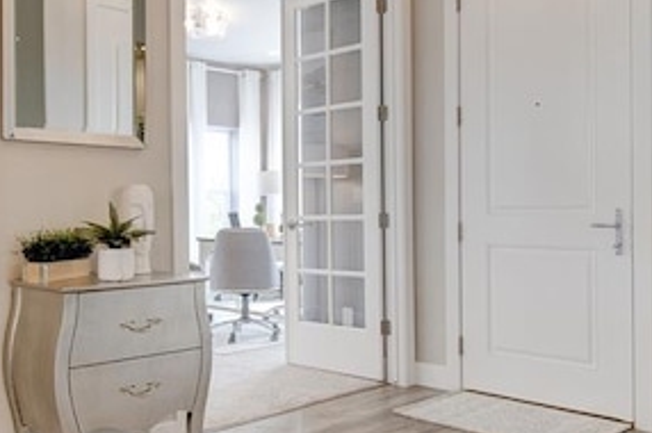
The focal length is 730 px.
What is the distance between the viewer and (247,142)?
31.6 feet

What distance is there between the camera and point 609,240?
366cm

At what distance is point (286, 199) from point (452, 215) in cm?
118

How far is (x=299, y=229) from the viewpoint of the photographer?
189 inches

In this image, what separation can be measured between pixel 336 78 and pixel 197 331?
2.37 meters

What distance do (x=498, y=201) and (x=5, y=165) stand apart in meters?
2.55

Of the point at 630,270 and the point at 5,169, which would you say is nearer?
the point at 5,169

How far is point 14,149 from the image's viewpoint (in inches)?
101

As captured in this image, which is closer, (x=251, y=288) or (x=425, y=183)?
(x=425, y=183)

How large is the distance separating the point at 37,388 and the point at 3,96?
1.04m

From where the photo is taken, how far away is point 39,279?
2478mm

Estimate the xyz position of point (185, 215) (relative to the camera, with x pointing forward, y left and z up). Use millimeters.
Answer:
(3084, 609, 4)

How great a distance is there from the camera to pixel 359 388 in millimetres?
4213

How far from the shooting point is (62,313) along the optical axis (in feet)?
7.41

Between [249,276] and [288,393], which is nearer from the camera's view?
[288,393]

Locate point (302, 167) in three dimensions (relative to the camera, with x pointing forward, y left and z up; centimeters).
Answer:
(479, 17, 32)

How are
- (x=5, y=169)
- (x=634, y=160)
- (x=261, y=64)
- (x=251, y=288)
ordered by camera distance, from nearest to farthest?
(x=5, y=169)
(x=634, y=160)
(x=251, y=288)
(x=261, y=64)

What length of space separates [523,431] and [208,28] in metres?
4.50

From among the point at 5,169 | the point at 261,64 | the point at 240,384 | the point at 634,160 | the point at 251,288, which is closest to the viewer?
the point at 5,169

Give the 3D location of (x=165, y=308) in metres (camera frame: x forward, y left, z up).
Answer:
(2.55, 0.58, -0.33)

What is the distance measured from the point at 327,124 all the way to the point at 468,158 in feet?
3.19

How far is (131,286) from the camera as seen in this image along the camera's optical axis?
245 cm

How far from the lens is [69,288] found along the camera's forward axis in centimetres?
230
